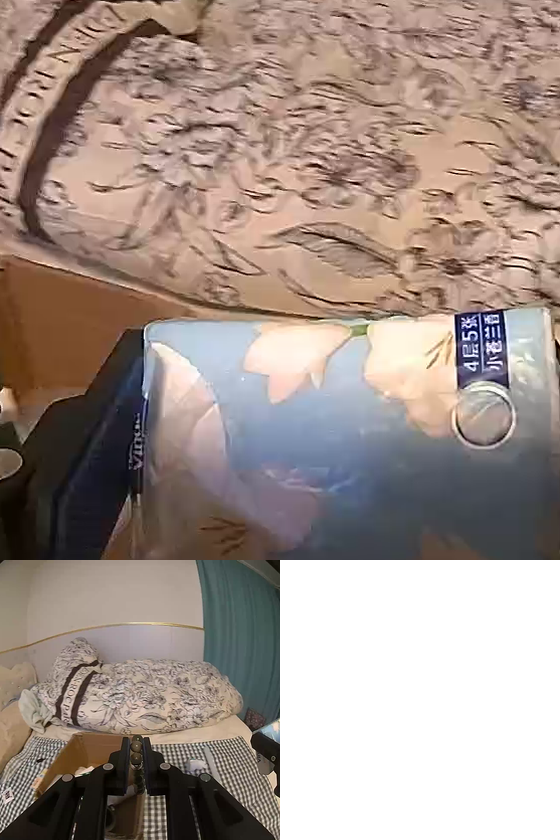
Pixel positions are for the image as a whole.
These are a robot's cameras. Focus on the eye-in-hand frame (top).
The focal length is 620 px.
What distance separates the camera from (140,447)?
0.10m

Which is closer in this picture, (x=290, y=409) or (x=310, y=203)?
(x=290, y=409)

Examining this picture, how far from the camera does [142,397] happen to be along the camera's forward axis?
10.8 cm

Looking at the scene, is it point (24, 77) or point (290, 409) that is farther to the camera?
point (24, 77)

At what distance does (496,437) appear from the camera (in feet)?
0.30

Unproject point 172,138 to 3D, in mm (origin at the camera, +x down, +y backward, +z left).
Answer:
(-148, -643, 116)

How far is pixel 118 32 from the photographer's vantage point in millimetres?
722

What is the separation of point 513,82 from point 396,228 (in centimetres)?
29.4

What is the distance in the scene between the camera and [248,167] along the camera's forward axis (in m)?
0.63

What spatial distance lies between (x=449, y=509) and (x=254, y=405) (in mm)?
36

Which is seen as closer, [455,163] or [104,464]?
[104,464]

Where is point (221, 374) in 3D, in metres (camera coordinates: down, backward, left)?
(0.016, -0.105, 0.010)

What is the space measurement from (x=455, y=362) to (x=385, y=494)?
2.4cm

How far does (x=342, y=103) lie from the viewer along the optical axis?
66.0cm

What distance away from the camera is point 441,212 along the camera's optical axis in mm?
592

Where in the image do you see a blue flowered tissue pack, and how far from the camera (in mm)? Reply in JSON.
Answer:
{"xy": [353, 470], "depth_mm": 95}

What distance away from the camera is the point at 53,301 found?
19.32 inches

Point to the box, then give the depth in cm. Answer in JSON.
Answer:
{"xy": [20, 320], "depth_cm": 52.9}

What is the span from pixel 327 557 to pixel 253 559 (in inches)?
0.49
